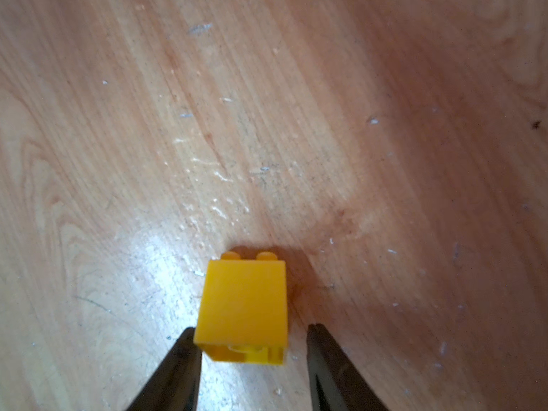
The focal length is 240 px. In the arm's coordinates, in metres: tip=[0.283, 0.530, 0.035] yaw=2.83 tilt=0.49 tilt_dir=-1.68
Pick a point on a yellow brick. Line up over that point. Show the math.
Yellow brick: at (245, 308)
Spot straight below the gripper: (258, 318)
Offset right in the image ≈ -0.003 m
Offset up in the image ≈ 0.015 m
Image right, in the arm's axes = (cos(yaw), sin(yaw)) = (cos(2.83), sin(2.83)) = (-0.952, 0.307)
Image up, in the arm's axes = (-sin(yaw), cos(yaw)) = (-0.307, -0.952)
Move = offset right · image right + offset up · image up = -0.003 · (-0.952, 0.307) + 0.015 · (-0.307, -0.952) = (-0.002, -0.015) m
Target = tip + move = (0.283, 0.530) + (-0.002, -0.015) = (0.281, 0.515) m
Length of the move = √((-0.002)² + (-0.015)²) = 0.015 m
Lined up before moving (within 0.02 m)? 0.015 < 0.02, so yes
